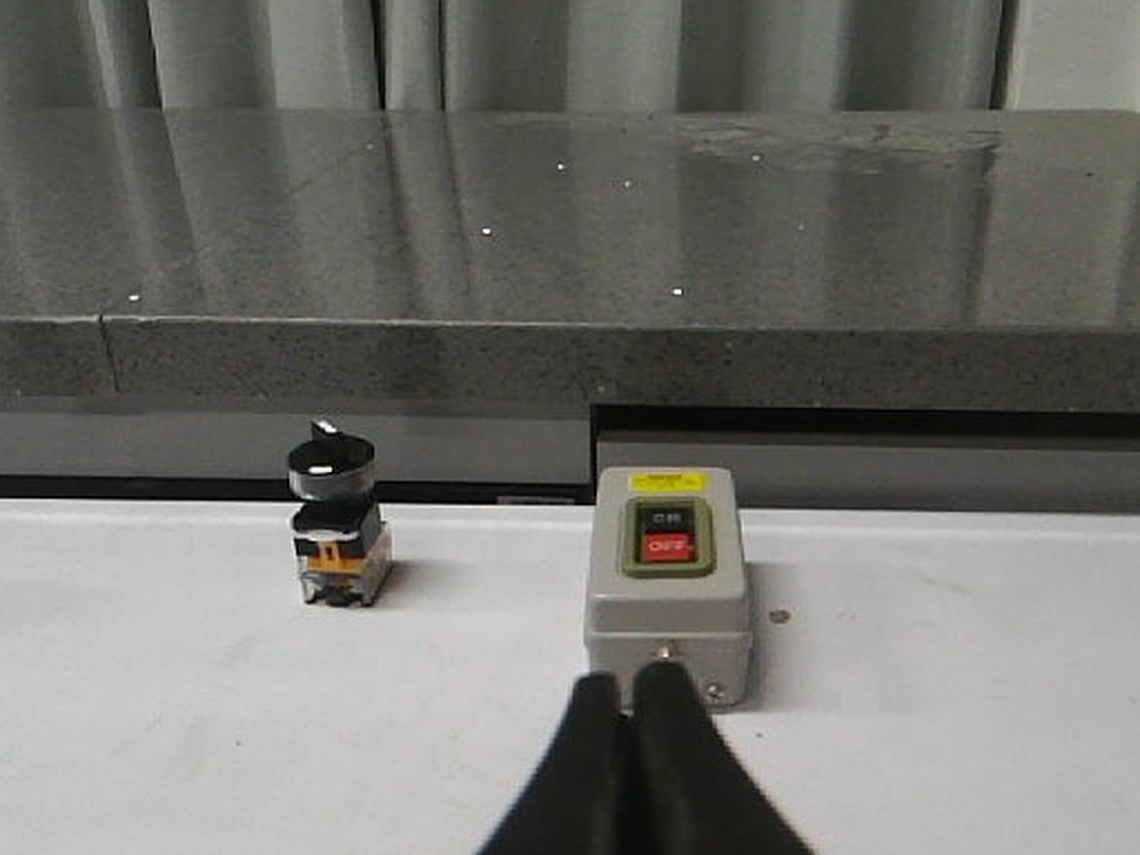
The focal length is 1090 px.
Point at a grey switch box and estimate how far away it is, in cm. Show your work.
Pixel: (671, 575)
Endpoints: (589, 586), (752, 590)
Span in the image = sqrt((752 - 589)**2 + (590 - 586)**2) = 163 px
Actual span ~ 5.7 cm
Distance from the camera = focal length * actual span / span in the image = 1090 * 5.7 / 163 = 38.1 cm
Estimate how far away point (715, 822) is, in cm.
8.2
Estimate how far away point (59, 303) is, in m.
0.523
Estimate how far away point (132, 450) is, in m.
0.544
